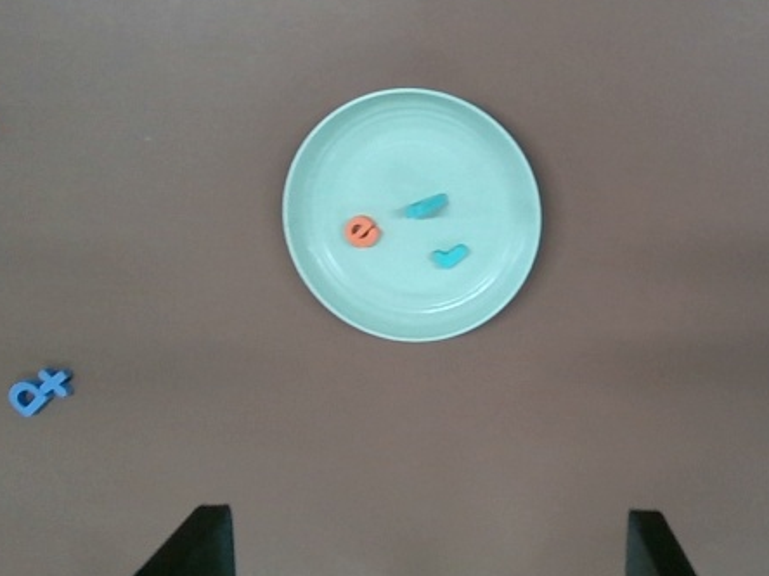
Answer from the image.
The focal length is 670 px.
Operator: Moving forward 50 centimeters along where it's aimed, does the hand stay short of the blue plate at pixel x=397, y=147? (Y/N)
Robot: N
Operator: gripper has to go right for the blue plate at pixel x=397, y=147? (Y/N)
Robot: N
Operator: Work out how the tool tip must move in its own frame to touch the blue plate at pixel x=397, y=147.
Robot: left by 5.0 centimeters, up by 12.1 centimeters, forward by 37.1 centimeters
